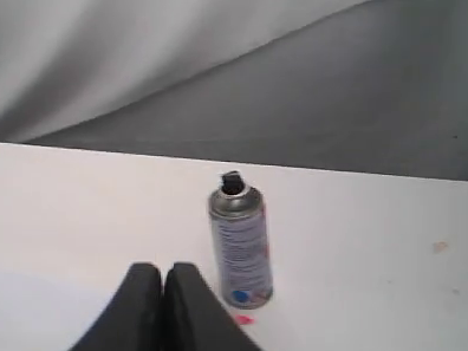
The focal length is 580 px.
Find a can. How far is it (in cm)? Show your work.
Location: (240, 245)
Endpoints: (214, 244), (268, 236)
Span in pixels = sqrt((268 - 214)^2 + (244 - 236)^2) = 55 px
Physical span ≈ 5.6 cm
Distance from the camera = focal length * physical span / span in pixels = 580 * 5.6 / 55 = 59.1 cm
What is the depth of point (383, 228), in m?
0.719
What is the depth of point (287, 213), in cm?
77.0
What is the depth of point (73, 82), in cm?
120.4
